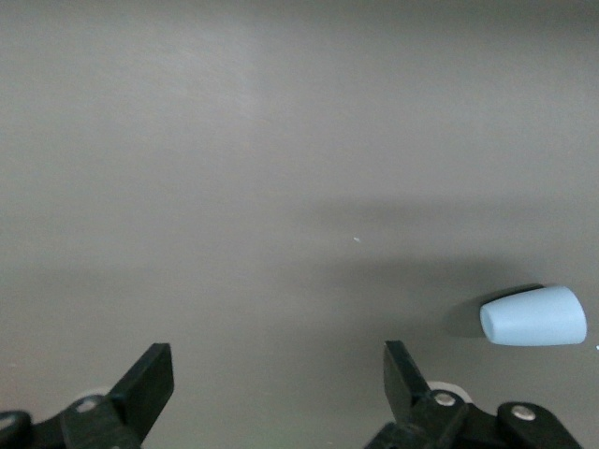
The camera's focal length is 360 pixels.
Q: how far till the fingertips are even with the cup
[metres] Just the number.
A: 0.301
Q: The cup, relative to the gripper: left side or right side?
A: right
